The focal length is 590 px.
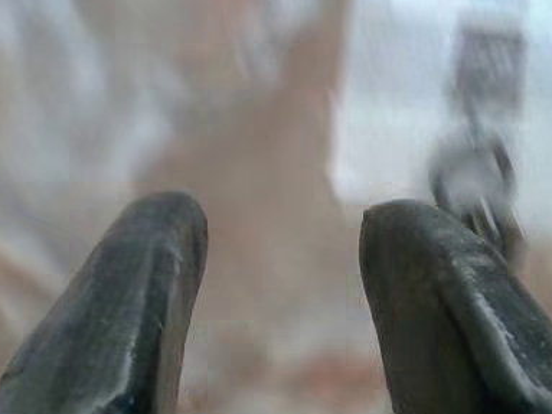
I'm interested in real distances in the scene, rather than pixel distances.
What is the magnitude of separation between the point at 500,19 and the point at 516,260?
73mm

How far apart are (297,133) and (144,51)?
0.050 m

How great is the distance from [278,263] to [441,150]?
0.196 feet

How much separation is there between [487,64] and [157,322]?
14.7 cm

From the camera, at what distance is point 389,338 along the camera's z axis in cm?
8.7

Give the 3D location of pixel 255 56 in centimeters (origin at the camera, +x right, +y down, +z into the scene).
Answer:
(-0.6, -4.3, 17.0)

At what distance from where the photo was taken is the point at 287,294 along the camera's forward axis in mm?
181

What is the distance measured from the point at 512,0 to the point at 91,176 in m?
0.133

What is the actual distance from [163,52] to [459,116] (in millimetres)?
89

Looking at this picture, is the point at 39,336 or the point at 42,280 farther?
the point at 42,280

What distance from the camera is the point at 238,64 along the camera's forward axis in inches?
6.69

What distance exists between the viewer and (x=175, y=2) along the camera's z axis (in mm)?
166

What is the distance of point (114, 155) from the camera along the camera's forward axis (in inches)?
6.74

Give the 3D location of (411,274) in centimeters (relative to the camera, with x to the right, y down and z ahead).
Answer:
(1.8, 0.9, 7.8)

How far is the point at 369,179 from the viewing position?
0.178m

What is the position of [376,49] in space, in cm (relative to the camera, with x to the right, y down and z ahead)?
(2.9, -4.5, 17.2)

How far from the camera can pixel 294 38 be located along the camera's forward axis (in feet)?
0.558

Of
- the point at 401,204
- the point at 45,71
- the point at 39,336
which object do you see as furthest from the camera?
the point at 45,71

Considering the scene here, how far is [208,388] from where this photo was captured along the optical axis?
18.4 cm

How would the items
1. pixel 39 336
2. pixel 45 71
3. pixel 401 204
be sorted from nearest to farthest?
pixel 39 336, pixel 401 204, pixel 45 71

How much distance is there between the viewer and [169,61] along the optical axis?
168 millimetres

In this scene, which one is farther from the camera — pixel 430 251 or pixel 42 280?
pixel 42 280
